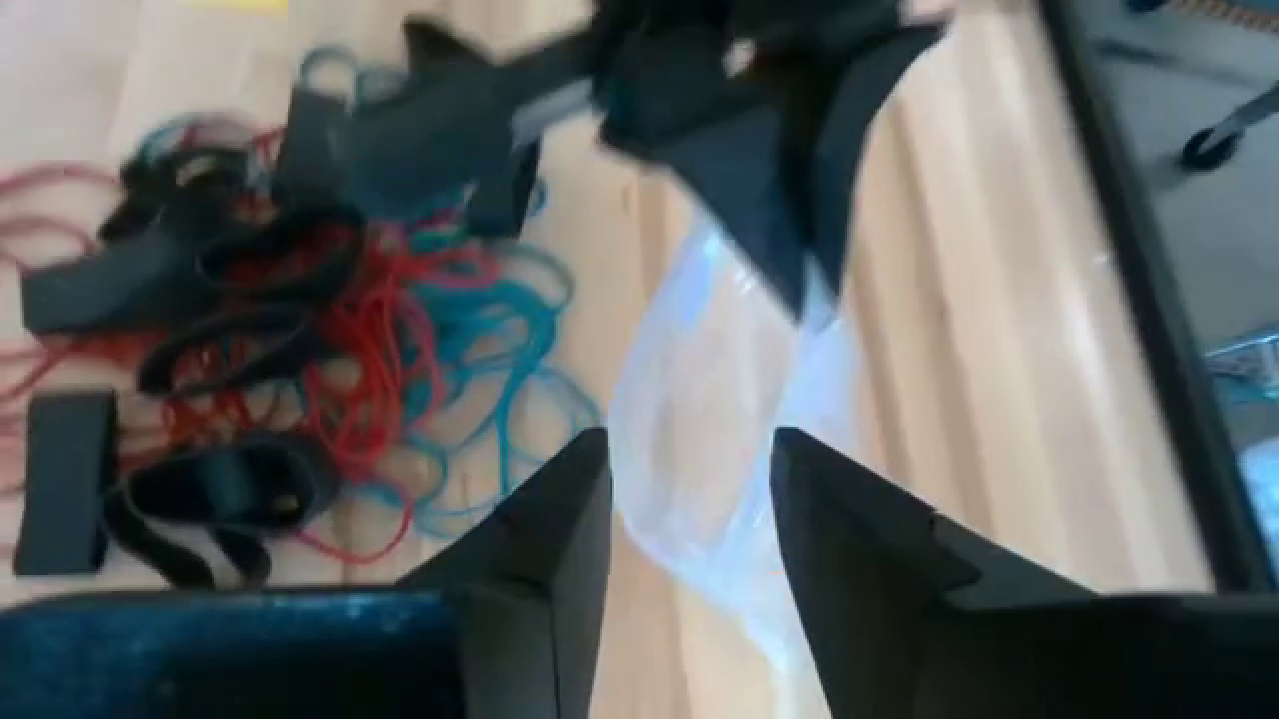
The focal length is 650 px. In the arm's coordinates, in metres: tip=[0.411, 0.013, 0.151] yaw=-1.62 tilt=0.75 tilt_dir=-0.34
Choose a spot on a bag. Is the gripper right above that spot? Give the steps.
Bag: at (698, 418)
Spot straight below the gripper: (556, 541)
Error right in the image ≈ 0.061 m
Error up in the image ≈ 0.055 m
Image right, in the arm's axes = (cos(yaw), sin(yaw)) = (cos(-1.62), sin(-1.62)) = (-0.049, -0.999)
Image up, in the arm's axes = (-sin(yaw), cos(yaw)) = (0.999, -0.049)
Move = error right · image right + error up · image up = 0.061 · (-0.049, -0.999) + 0.055 · (0.999, -0.049) = (0.052, -0.064) m
Target = tip + move = (0.411, 0.013) + (0.052, -0.064) = (0.463, -0.051) m
Distance to move = √(0.052² + (-0.064)²) = 0.082 m
Lined up (within 0.02 m)? 0.082 ≥ 0.02, so no
